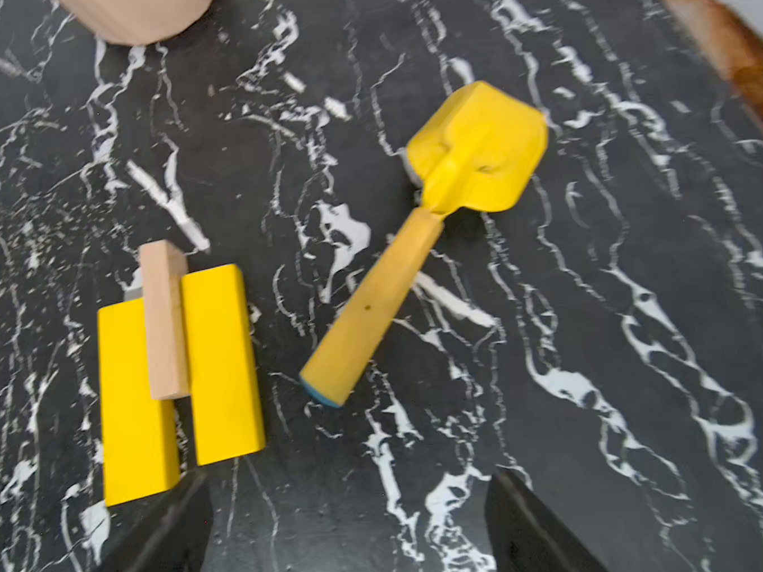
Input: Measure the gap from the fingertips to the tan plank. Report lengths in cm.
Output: Close to 13.7 cm.
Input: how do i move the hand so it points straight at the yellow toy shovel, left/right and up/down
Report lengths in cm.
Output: Go 2.8 cm to the right and 1.0 cm up.
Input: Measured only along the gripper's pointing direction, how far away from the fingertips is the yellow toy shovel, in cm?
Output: Approximately 10.9 cm.
